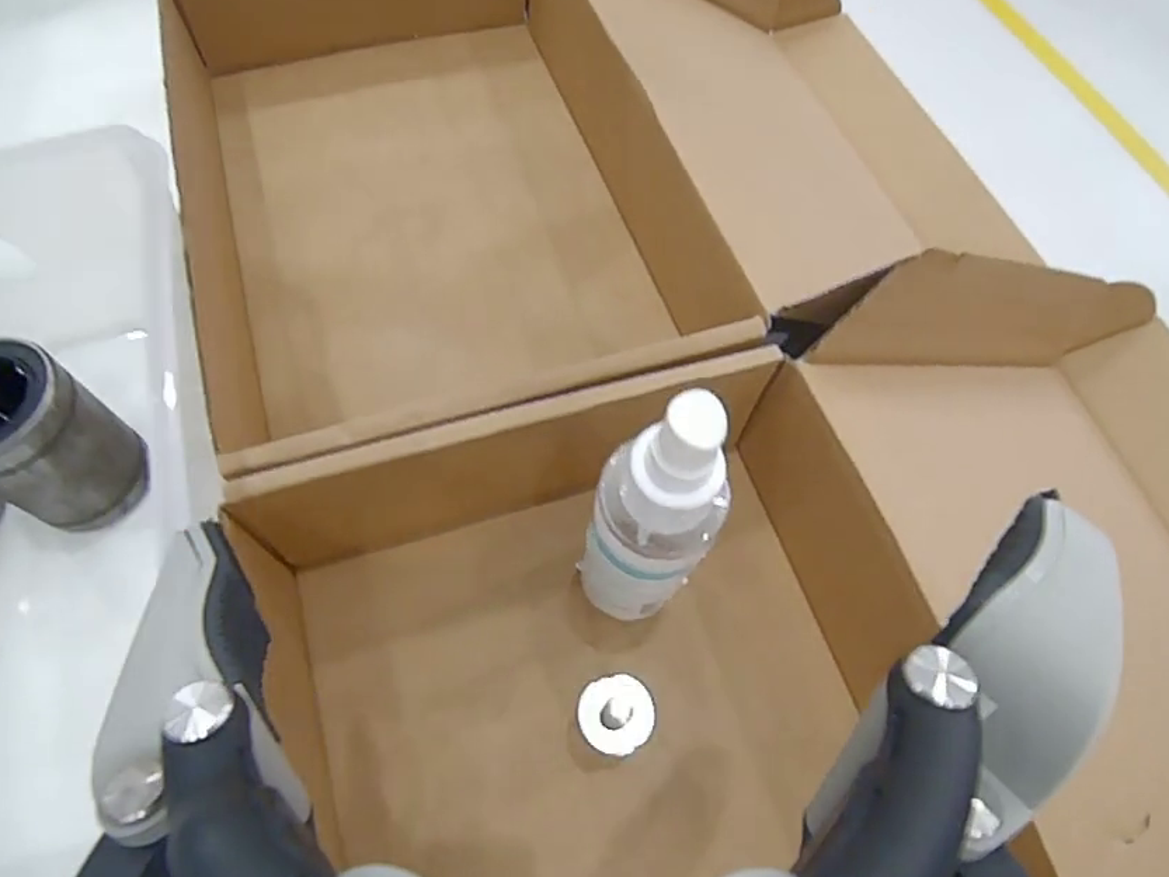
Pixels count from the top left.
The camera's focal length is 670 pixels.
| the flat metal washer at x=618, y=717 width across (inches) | 1.2 |
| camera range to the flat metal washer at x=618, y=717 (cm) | 26.4 |
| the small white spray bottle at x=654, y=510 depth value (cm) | 18.4 |
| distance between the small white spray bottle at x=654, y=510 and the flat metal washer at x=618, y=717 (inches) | 4.6 |
